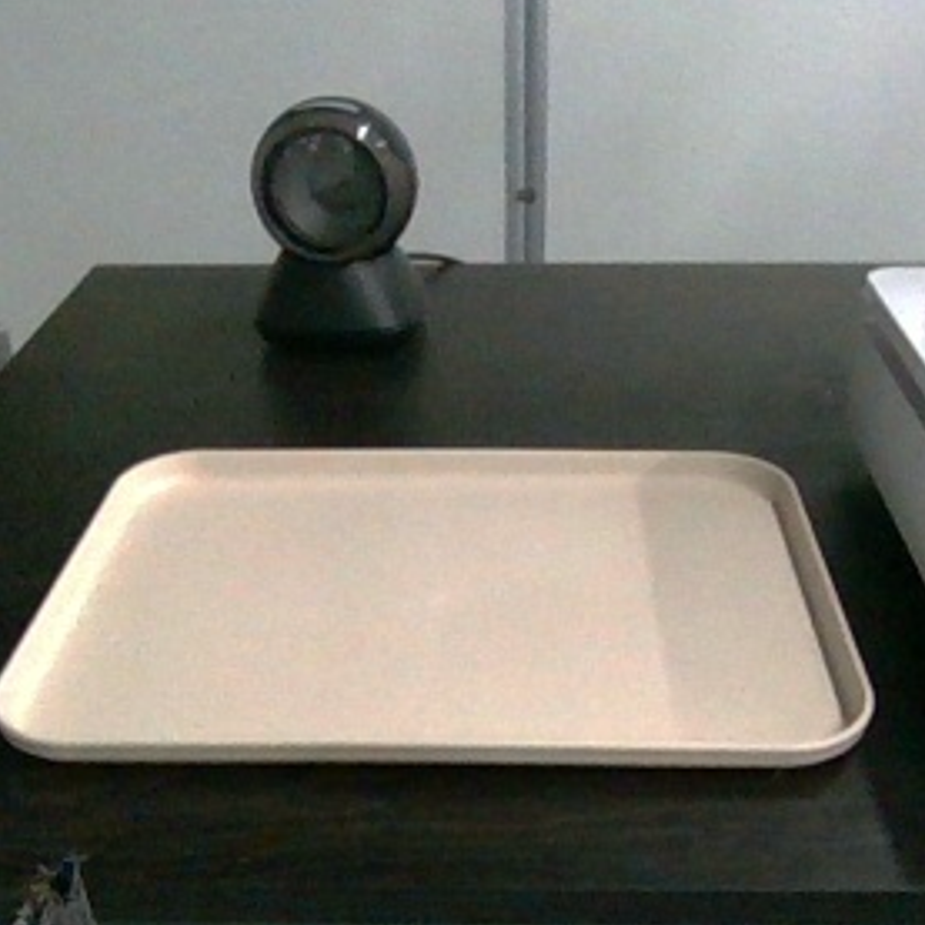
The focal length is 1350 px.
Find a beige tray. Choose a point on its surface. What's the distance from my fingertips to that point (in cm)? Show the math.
Where the fingertips would meet: at (628, 887), depth ≈ 10.0 cm
Beige tray: at (539, 606), depth ≈ 52.5 cm
Forward = object depth − fingertip depth = 52.5 − 10.0 = 42.5 cm
Right of the fingertips ≈ 0.2 cm
Down from the fingertips ≈ -1.4 cm
Straight-line distance = √(forward² + right² + down²) = √(42.5² + 0.2² + (-1.4)²) = 42.5 cm
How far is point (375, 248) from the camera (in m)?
0.751
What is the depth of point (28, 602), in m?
0.536
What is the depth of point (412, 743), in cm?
43.5
